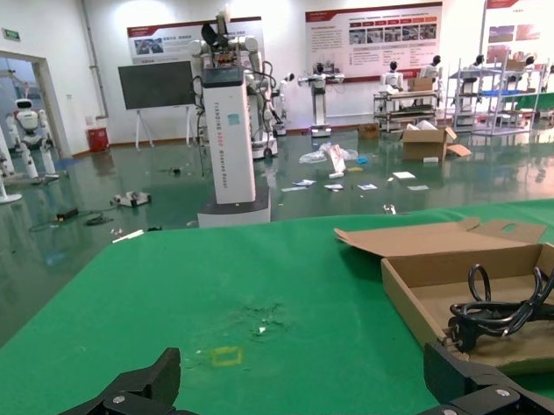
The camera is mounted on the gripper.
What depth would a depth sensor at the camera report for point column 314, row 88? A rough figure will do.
Approximately 6.2m

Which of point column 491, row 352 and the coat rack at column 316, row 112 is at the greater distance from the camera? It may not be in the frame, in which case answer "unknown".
unknown

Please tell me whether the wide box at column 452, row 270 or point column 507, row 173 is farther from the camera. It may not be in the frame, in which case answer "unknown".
Point column 507, row 173

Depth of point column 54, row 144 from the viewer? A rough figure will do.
Approximately 6.0m

